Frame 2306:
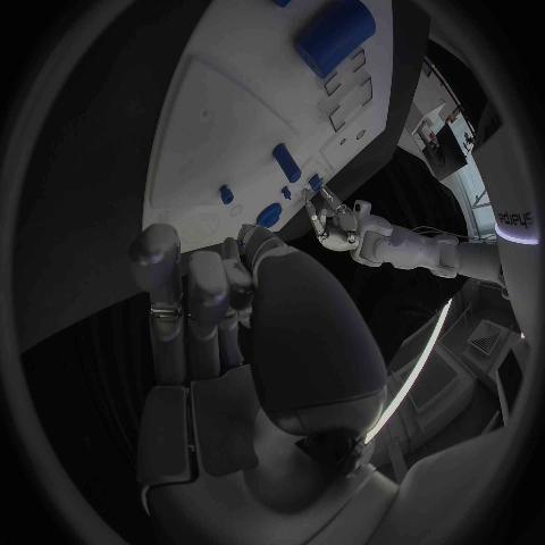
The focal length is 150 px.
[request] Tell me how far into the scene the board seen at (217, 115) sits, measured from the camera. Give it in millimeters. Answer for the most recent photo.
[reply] approximately 82 mm
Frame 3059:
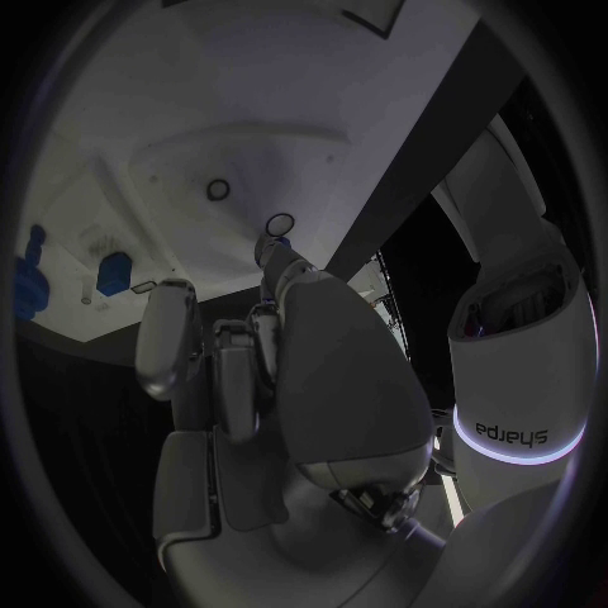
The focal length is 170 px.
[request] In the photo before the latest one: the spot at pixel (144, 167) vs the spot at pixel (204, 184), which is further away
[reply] the spot at pixel (204, 184)
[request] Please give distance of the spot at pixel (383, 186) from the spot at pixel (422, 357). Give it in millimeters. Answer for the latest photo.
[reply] approximately 991 mm
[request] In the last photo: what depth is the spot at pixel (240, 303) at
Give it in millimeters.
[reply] approximately 236 mm
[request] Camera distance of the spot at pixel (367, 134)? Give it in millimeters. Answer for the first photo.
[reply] approximately 217 mm
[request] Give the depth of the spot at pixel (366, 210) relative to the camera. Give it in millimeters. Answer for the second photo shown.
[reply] approximately 149 mm
